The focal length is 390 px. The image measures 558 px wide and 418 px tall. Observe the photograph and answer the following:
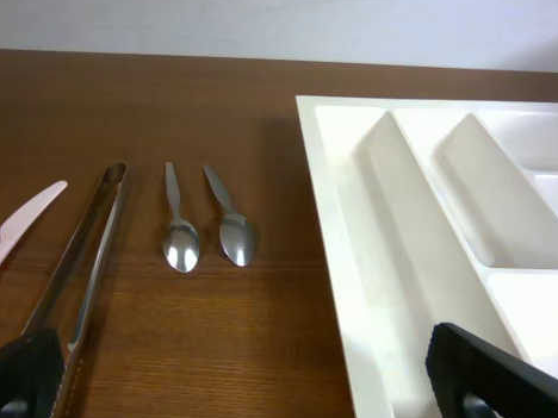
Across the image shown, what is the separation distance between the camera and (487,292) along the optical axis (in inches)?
9.22

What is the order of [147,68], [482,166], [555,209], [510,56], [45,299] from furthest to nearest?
[510,56]
[147,68]
[482,166]
[555,209]
[45,299]

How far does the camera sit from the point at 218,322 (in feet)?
0.838

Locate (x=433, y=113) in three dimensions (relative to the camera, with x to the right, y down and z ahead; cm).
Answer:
(15.1, -9.4, 39.3)

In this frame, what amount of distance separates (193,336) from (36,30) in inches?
21.13

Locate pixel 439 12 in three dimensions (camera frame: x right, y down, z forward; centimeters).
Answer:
(22.3, -27.5, 55.6)

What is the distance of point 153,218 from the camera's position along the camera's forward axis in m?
0.319

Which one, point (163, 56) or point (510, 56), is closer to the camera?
point (163, 56)

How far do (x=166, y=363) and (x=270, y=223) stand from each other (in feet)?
0.462

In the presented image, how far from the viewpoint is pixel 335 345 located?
9.90 inches

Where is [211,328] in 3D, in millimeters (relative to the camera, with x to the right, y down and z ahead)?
(-45, 78, 251)

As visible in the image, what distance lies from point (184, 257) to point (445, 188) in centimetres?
25.8

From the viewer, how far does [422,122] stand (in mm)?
397

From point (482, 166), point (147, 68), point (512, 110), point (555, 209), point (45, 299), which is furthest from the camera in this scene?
point (147, 68)

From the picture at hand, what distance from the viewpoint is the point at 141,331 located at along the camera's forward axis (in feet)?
0.802

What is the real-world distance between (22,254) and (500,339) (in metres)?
0.323

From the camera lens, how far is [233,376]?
230mm

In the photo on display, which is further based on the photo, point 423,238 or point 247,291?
point 423,238

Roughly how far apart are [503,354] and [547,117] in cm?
41.7

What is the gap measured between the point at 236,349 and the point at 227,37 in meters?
0.470

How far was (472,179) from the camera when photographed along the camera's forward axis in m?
0.378

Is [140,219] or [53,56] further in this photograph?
[53,56]

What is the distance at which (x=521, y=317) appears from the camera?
10.40 inches
